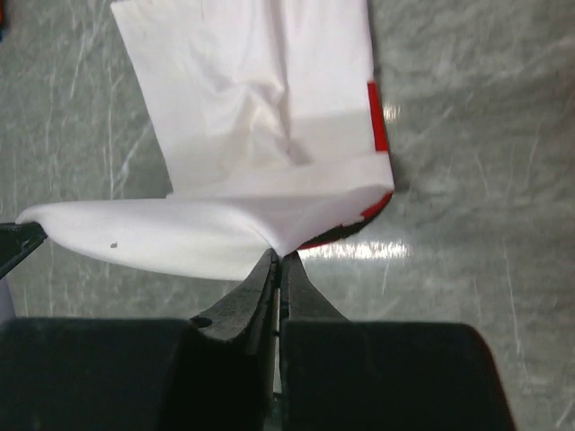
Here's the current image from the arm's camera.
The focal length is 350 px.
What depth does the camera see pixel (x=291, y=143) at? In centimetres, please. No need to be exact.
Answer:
The depth is 32 centimetres.
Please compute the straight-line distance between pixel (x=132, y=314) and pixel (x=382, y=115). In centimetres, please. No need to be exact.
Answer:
Just about 41 centimetres.
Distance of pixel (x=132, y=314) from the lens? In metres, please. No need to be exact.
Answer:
Depth: 0.48 metres.
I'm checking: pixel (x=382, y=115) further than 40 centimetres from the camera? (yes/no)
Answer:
no
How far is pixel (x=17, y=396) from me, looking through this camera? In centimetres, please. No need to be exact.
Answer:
Looks like 3 centimetres.
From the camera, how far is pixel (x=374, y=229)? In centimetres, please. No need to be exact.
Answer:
It's 30 centimetres away.
